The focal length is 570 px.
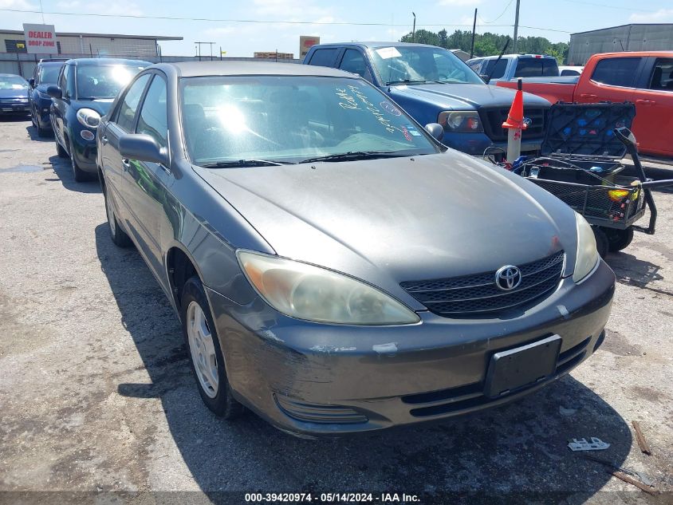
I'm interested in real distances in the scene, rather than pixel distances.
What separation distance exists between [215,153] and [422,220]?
1213 millimetres

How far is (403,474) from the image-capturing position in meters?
2.38

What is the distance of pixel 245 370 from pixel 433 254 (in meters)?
0.86

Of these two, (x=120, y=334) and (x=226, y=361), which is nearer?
(x=226, y=361)

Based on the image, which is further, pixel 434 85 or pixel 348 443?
pixel 434 85

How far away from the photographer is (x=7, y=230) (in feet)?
19.3

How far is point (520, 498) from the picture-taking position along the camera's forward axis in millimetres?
2252

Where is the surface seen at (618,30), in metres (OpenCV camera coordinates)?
(18.52, -14.56, 37.29)

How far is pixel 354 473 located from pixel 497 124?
5.39 m

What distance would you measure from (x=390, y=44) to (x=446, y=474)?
677 cm

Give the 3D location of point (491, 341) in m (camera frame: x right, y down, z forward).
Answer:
(0.58, 0.33, 2.11)

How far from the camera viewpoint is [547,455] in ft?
8.19

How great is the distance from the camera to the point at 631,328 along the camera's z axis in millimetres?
3722

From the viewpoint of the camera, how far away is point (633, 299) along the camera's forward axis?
4189mm

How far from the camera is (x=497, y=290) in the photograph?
222 centimetres

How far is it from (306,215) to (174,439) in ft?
3.93

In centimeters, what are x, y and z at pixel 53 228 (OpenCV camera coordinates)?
(-296, -25, 592)

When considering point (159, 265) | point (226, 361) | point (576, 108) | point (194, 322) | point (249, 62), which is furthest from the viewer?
point (576, 108)

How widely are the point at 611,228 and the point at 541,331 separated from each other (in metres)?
3.17

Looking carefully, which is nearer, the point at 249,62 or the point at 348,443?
the point at 348,443

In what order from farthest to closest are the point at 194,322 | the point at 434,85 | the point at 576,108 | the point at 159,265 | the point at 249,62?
1. the point at 434,85
2. the point at 576,108
3. the point at 249,62
4. the point at 159,265
5. the point at 194,322

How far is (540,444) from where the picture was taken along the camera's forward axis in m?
2.57

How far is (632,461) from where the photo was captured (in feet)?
8.05
